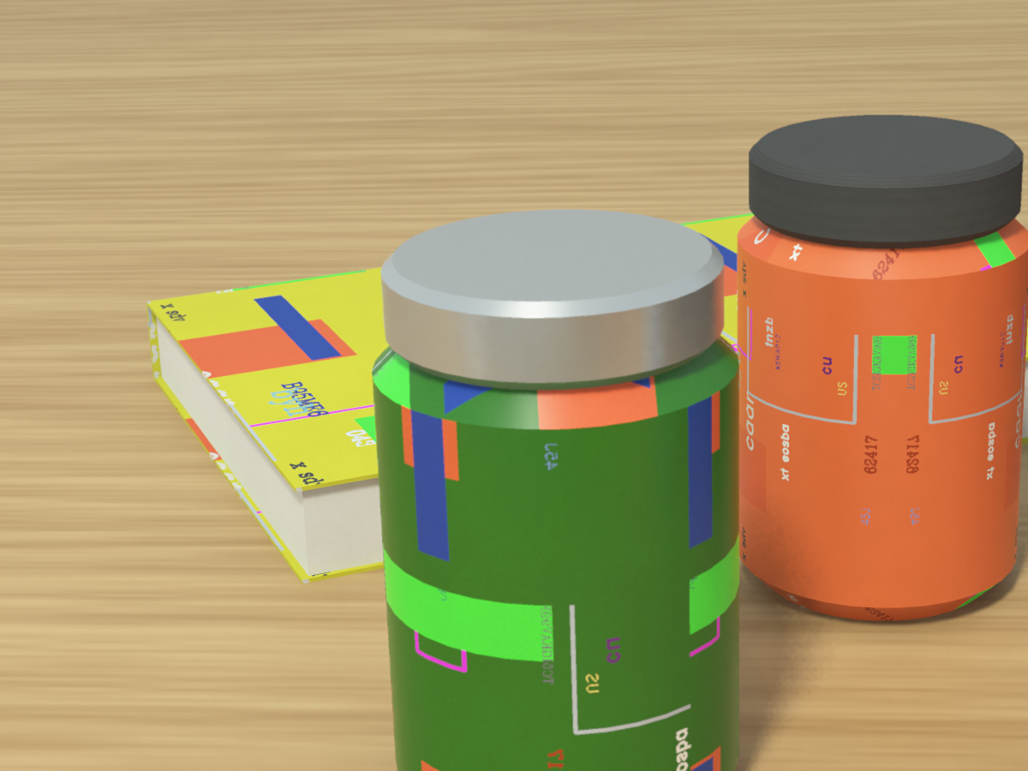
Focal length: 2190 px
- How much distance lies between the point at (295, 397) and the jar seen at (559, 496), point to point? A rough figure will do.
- 195 mm
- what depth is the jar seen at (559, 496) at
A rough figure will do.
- 354 mm
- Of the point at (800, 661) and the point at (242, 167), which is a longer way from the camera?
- The point at (242, 167)
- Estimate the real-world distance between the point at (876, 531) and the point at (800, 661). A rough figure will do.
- 31 mm
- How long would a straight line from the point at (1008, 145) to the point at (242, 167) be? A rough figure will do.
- 456 mm
